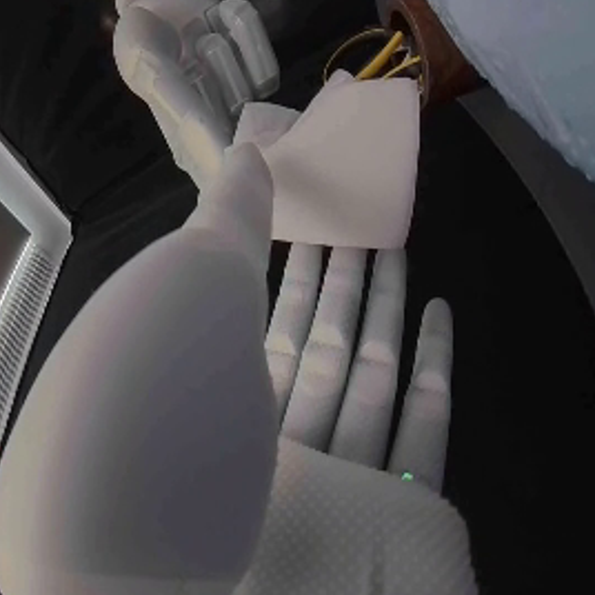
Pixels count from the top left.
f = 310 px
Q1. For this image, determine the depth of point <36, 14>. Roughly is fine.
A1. 610 millimetres.

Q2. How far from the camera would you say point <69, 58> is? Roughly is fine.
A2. 772 millimetres.

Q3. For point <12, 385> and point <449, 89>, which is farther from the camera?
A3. Point <12, 385>.

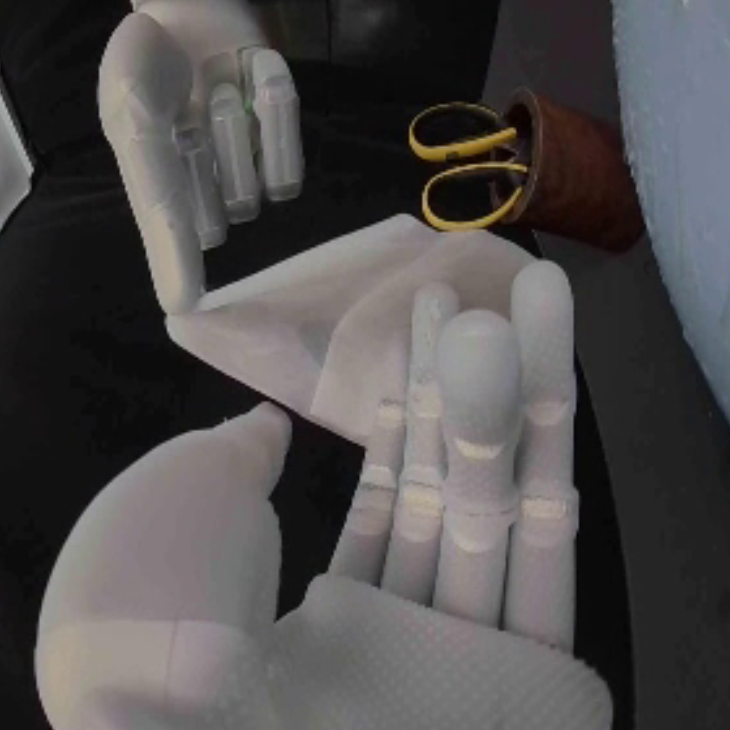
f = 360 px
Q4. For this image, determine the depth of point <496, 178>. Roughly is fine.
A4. 255 millimetres.

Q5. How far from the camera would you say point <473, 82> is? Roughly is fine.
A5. 958 millimetres.

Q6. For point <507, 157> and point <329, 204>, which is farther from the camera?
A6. Point <329, 204>.

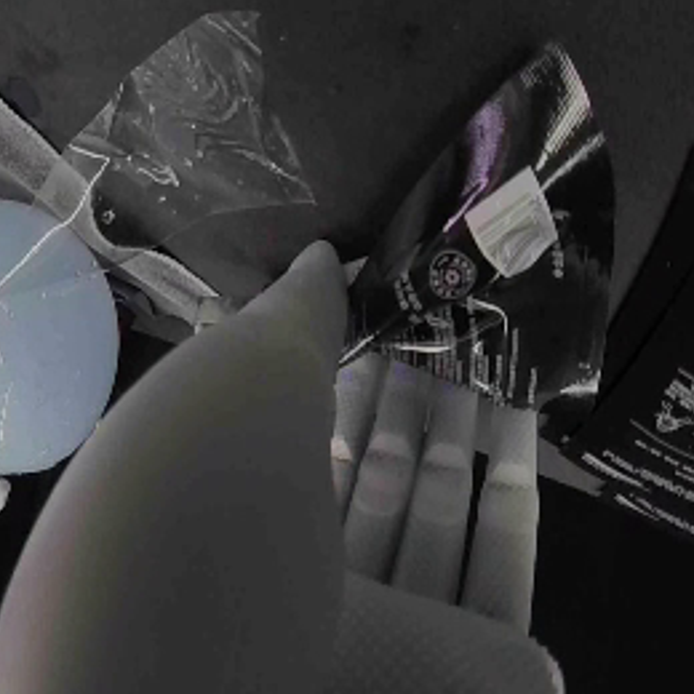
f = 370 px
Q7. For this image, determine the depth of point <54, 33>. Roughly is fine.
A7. 77 millimetres.

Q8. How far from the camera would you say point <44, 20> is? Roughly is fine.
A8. 73 millimetres.

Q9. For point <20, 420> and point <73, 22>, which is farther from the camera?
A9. Point <20, 420>.

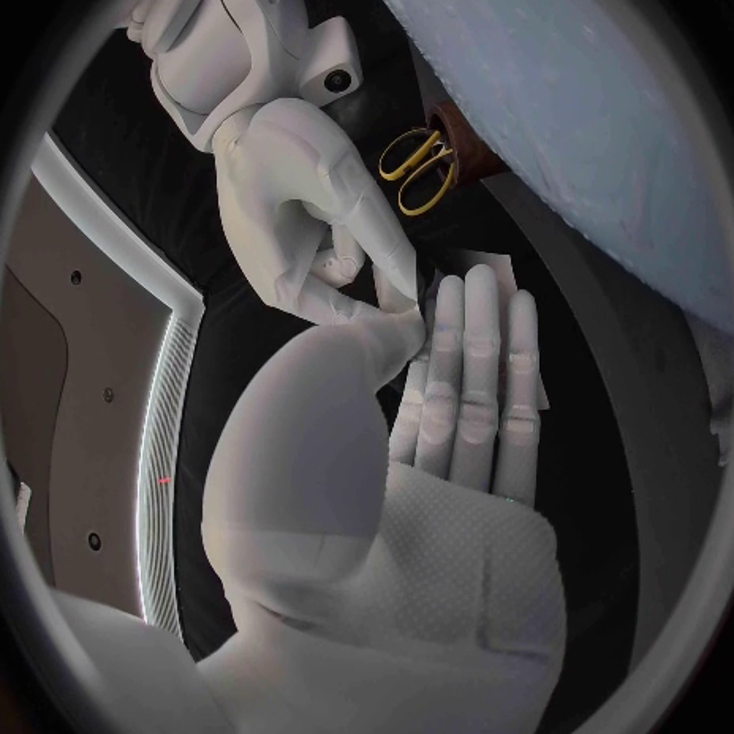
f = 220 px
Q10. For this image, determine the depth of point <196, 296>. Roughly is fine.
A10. 1178 millimetres.

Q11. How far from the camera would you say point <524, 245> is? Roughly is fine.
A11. 247 millimetres.

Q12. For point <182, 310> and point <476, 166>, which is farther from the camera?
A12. Point <182, 310>.

